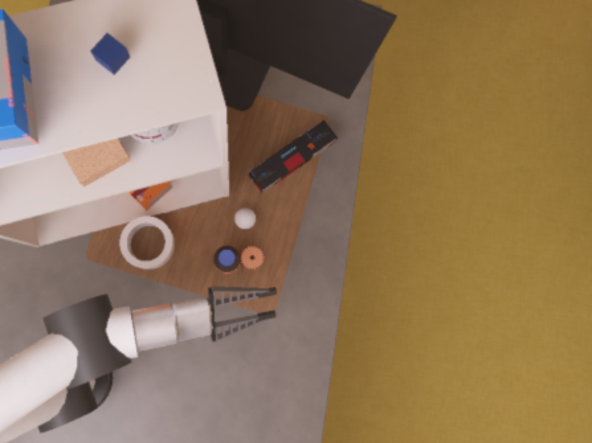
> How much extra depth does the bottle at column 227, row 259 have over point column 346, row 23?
About 22.2 centimetres.
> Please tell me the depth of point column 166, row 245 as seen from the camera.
About 122.2 centimetres.
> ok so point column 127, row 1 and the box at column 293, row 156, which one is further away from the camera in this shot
The box at column 293, row 156.
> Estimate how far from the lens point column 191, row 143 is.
About 98.9 centimetres.
